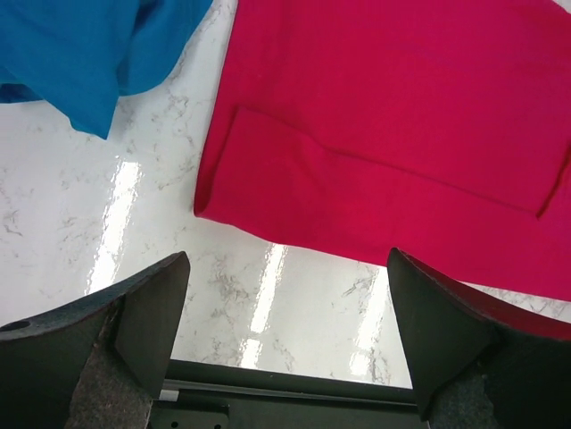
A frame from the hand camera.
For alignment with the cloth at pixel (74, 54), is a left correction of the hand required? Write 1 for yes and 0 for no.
1
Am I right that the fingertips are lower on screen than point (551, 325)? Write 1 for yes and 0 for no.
0
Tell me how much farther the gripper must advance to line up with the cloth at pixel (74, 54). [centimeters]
~12.2 cm
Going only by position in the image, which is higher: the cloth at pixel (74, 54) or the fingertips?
the cloth at pixel (74, 54)
